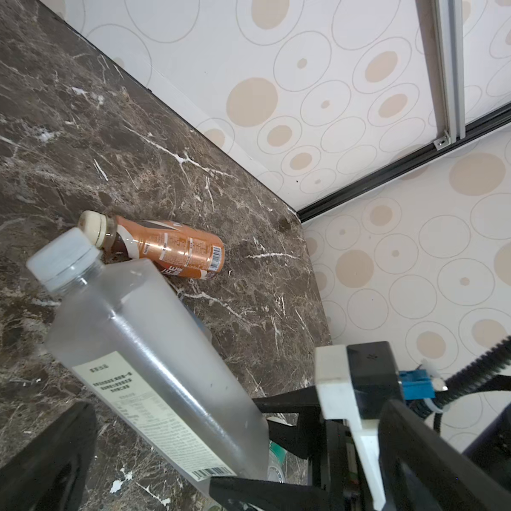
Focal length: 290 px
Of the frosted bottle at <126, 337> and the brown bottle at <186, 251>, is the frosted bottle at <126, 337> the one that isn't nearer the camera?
no
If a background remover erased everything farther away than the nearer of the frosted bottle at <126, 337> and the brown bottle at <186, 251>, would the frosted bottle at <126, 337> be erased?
no
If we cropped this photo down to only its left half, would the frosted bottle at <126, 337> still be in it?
yes
